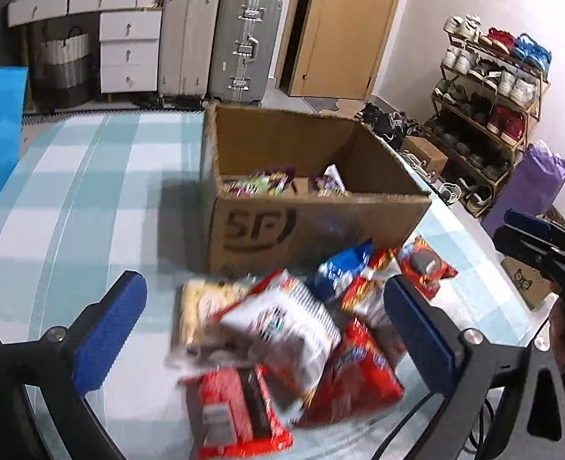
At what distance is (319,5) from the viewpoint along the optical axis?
1830 millimetres

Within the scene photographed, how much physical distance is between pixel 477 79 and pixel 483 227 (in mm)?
1014

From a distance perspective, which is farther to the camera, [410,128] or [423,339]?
[410,128]

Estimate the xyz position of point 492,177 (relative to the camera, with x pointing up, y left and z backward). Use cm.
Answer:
(30.1, -144.4, -154.2)

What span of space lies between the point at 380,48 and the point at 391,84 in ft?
1.352

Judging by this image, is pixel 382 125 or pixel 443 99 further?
pixel 382 125

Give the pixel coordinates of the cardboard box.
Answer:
(310, 188)

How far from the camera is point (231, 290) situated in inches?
11.61

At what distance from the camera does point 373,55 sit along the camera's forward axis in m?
2.439

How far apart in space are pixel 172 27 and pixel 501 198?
2466 millimetres

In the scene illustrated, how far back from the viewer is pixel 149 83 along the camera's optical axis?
168.1 centimetres

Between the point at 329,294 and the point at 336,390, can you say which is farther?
the point at 329,294

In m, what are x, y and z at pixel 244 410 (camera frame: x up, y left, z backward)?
(-0.150, 0.028, -0.201)

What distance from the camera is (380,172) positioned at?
38.6 cm

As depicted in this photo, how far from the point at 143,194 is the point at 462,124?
2280mm

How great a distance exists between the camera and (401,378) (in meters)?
0.276

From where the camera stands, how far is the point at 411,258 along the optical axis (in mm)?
328

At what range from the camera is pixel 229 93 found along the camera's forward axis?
72.97 inches
